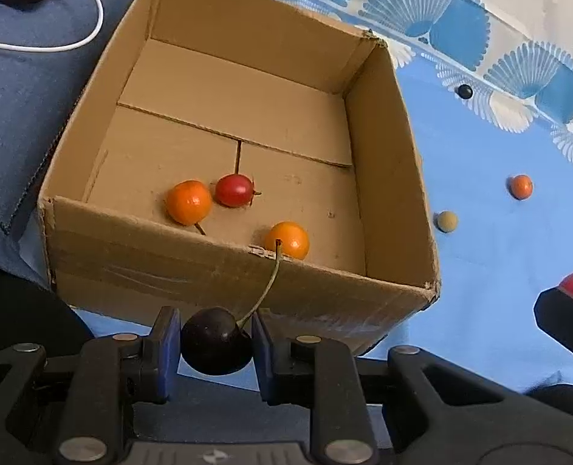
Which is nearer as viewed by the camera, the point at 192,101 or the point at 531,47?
the point at 192,101

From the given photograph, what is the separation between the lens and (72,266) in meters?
0.285

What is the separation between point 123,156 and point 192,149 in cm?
7.2

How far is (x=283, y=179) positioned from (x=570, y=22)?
0.755 m

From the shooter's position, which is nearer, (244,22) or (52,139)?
(52,139)

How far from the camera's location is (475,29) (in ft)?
2.480

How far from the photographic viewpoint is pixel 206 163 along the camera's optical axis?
43.3 cm

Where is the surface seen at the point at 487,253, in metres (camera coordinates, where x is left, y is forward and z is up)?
(-0.265, 0.555, -0.030)

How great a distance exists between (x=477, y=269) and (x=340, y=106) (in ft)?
0.882

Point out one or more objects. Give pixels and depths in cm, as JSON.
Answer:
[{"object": "dark cherry", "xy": [216, 341], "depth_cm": 13.0}, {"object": "box", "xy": [231, 283], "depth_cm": 29.9}]

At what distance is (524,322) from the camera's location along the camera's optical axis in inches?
20.15

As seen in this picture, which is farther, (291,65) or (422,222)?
(291,65)

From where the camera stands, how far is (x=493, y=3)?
2.351 feet

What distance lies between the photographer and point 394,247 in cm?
39.0

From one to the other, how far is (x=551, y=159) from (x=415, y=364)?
85.5cm

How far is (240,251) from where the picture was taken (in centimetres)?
26.9

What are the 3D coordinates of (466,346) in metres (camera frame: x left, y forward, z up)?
(-0.200, 0.459, -0.125)

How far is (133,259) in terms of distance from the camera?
0.279m
